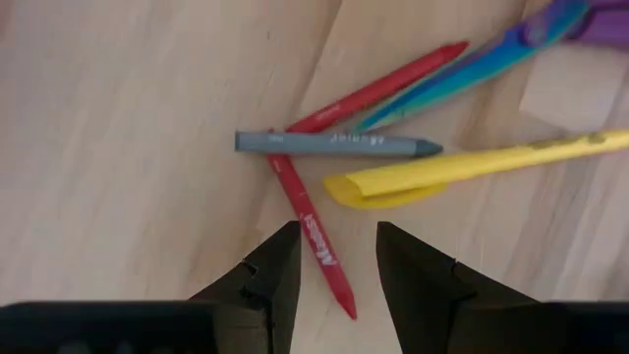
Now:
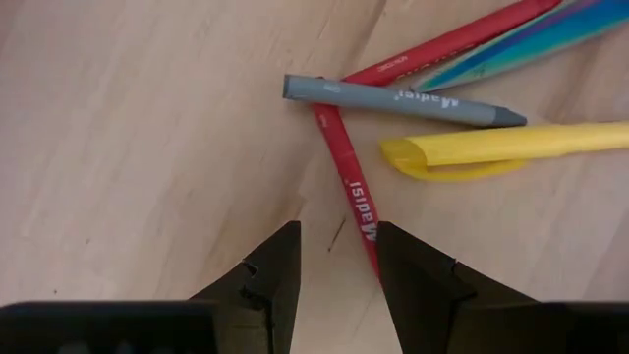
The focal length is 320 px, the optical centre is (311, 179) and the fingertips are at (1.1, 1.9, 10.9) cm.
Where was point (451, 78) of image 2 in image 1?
[377, 120]
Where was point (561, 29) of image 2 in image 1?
[465, 74]
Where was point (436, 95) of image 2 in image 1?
[366, 135]
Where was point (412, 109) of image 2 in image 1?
[347, 149]
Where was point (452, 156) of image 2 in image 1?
[383, 186]
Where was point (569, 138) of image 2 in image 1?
[478, 162]
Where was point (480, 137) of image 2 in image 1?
[405, 167]
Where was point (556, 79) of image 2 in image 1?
[464, 113]
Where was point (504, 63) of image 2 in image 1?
[420, 105]
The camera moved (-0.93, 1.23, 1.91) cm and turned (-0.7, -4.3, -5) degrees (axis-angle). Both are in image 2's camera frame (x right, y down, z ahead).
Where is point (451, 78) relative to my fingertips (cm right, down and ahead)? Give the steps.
Match in image 1: (377, 120)
Lens distortion: small
With the camera's turn undone = (377, 120) rotated by (0.7, 4.3, 5) degrees = (408, 122)
Shift in y = 122 - 78 = 44 px
Pixels from centre = 122 - 179 = -57 px
Depth = (focal length * move down - pixels from centre * move ahead) / shift = (320 * 1.23 - (-57) * 1.91) / 44 = (393.6 - (-108.87)) / 44 = 502.47 / 44 = 11.4 cm
Right of the camera ≈ 5.1 cm
Down from the camera ≈ -3.7 cm
From the fingertips = (right, down, depth) - fingertips = (5.1, -3.7, 11.4) - (1.1, 1.9, 10.9) = (4.0, -5.6, 0.5) cm
Is that point where the fingertips would close? no
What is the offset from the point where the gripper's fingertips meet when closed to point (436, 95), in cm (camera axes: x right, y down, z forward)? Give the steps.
Match in image 1: (366, 135)
Lens distortion: small
With the camera's turn undone = (366, 135) rotated by (0.7, 4.3, 5) degrees = (395, 136)
Shift in x = 395 - 436 = -41 px
Pixels from centre = 395 - 311 = 84 px
Depth = (focal length * move right - pixels from centre * move ahead) / shift = (320 * (-0.93) - 84 * 1.91) / (-41) = (-297.6 - 160.44) / (-41) = -458.04 / (-41) = 11.2 cm
Right of the camera = (x - centre x) * depth / focal length = (436 - 311) * 11.2 / 320 = 4.4 cm
Down from the camera = (y - centre y) * depth / focal length = (95 - 179) * 11.2 / 320 = -2.9 cm
From the fingertips = (right, down, depth) - fingertips = (4.4, -2.9, 11.2) - (1.1, 1.9, 10.9) = (3.3, -4.8, 0.3) cm
Is that point where the fingertips would close? no
